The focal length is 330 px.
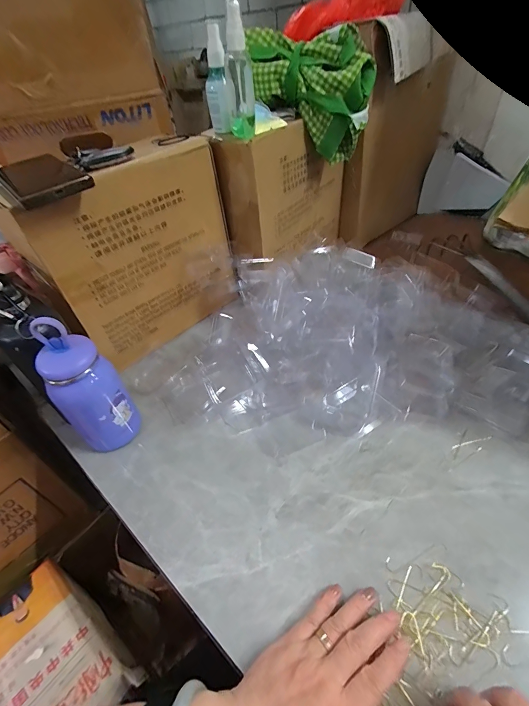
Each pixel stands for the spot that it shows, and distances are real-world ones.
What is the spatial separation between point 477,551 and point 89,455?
46.1cm

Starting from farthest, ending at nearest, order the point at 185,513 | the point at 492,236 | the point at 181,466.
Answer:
1. the point at 492,236
2. the point at 181,466
3. the point at 185,513

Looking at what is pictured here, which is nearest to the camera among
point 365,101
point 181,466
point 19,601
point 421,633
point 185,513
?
point 421,633

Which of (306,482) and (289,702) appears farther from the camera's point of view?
(306,482)

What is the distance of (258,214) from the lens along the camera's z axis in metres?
0.537

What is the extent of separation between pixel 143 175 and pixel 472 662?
607 mm

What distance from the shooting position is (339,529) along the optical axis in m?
0.350

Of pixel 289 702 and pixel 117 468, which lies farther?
pixel 117 468

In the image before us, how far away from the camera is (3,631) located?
21.11 inches

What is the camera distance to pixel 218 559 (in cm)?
34.0

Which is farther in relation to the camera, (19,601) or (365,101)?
(19,601)

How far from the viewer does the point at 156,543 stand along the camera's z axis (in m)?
0.360

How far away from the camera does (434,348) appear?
48.9cm

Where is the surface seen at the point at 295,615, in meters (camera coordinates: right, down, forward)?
(0.028, 0.237, 0.300)

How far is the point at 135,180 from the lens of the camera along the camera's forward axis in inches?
17.06

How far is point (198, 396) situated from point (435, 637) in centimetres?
36.0

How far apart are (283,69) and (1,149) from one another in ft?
1.700

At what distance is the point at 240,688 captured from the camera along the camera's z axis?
0.830 feet

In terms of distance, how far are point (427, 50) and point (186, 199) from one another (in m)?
0.545

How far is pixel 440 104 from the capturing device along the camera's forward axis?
77.3 cm

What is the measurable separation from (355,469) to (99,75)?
27.83 inches

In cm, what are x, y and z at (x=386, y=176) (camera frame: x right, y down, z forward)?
(27.0, -38.9, 73.7)

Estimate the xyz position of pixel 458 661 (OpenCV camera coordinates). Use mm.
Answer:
(158, 251, 271)
